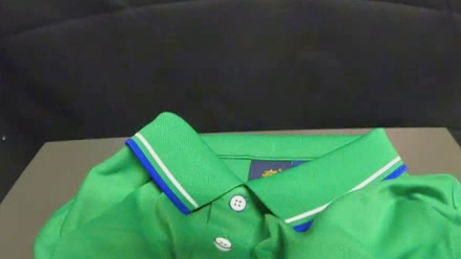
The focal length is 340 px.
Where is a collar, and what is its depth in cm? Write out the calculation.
Position in the image: (188, 161)
Opposite edges: (143, 164), (373, 181)
Size in the image = √((373 - 143)² + (181 - 164)²) = 231 px
True size ≈ 13.7 cm
Distance from the camera = focal length × true size / size in the image = 340 × 13.7 / 231 = 20.2 cm
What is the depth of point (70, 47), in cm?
60.3
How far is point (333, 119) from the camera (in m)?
0.758
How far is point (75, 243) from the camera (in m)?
0.168
